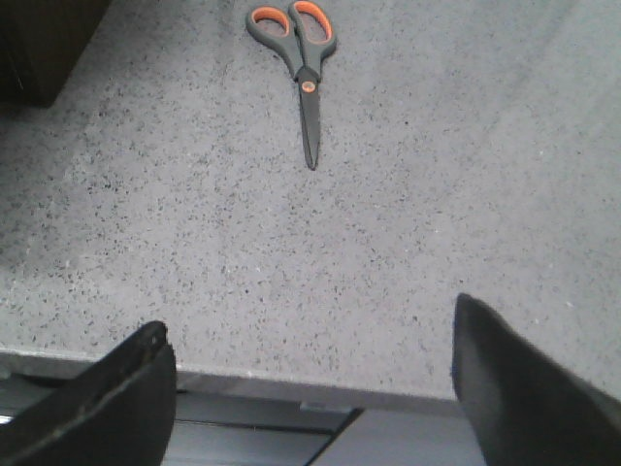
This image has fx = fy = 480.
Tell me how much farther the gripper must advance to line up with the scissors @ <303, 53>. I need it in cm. 33.6
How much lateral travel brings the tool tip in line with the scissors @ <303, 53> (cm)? left 0.9
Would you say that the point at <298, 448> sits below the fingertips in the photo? yes
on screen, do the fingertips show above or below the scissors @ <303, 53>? below
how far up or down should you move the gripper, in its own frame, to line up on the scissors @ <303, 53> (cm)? up 6.1
